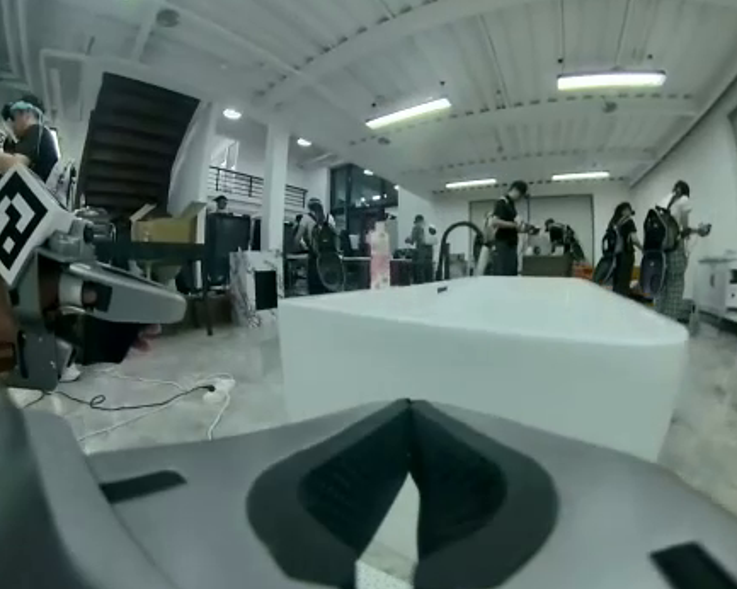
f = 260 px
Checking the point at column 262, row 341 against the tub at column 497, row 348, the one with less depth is the tub at column 497, row 348.
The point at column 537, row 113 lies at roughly 2.62 m from the camera.
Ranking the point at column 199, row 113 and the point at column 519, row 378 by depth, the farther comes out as the point at column 199, row 113.
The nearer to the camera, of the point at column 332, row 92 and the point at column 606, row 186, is the point at column 332, row 92.
